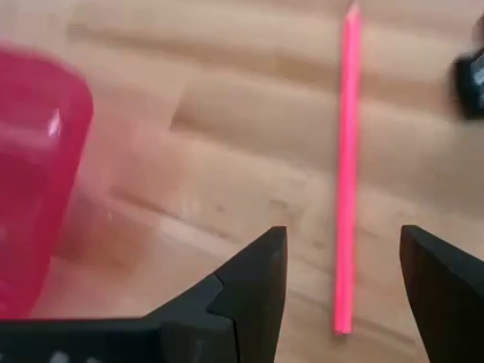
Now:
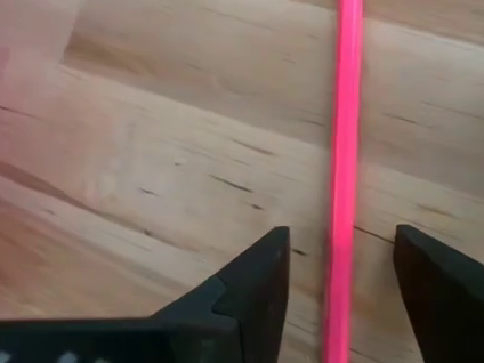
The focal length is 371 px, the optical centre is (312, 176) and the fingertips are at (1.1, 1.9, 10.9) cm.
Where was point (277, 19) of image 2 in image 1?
[304, 100]
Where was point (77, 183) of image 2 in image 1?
[176, 205]
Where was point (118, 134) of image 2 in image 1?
[202, 173]
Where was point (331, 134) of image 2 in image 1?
[339, 169]
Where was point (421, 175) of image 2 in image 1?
[396, 193]
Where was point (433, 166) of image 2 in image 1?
[403, 187]
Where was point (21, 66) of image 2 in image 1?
[144, 131]
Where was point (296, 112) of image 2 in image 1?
[316, 156]
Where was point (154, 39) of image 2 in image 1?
[228, 114]
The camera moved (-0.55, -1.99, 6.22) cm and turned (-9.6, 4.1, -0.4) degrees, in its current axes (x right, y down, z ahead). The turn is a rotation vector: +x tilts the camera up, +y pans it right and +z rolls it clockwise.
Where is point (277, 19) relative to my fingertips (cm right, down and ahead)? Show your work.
In image 1: (304, 100)
Lens distortion: small
Without the rotation = (304, 100) rotated by (9.6, -4.1, 0.4) degrees = (277, 32)
Shift in y = 32 - 19 = 13 px
Pixels from centre = 32 - 176 = -144 px
Depth = (focal length · move down - pixels from centre · move ahead) / shift = (371 · (-1.99) - (-144) · 6.22) / 13 = (-738.29 - (-895.68)) / 13 = 157.39 / 13 = 12.1 cm
Right of the camera = (x - centre x) · depth / focal length = (277 - 312) · 12.1 / 371 = -1.1 cm
Down from the camera = (y - centre y) · depth / focal length = (19 - 176) · 12.1 / 371 = -5.1 cm
Offset = (right, down, depth) - fingertips = (-1.1, -5.1, 12.1) - (1.1, 1.9, 10.9) = (-2.2, -7.0, 1.2) cm
Between the fingers? no
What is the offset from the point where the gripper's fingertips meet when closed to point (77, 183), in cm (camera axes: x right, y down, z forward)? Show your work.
In image 1: (176, 205)
Lens distortion: small
Without the rotation = (176, 205) rotated by (9.6, -4.1, 0.4) degrees = (145, 142)
Shift in x = 145 - 77 = 68 px
Pixels from centre = 145 - 312 = -167 px
Depth = (focal length · move right - pixels from centre · move ahead) / shift = (371 · (-0.55) - (-167) · 6.22) / 68 = (-204.05 - (-1038.74)) / 68 = 834.69 / 68 = 12.3 cm
Right of the camera = (x - centre x) · depth / focal length = (77 - 312) · 12.3 / 371 = -7.8 cm
Down from the camera = (y - centre y) · depth / focal length = (183 - 176) · 12.3 / 371 = 0.2 cm
Offset = (right, down, depth) - fingertips = (-7.8, 0.2, 12.3) - (1.1, 1.9, 10.9) = (-8.9, -1.7, 1.4) cm
Between the fingers? no
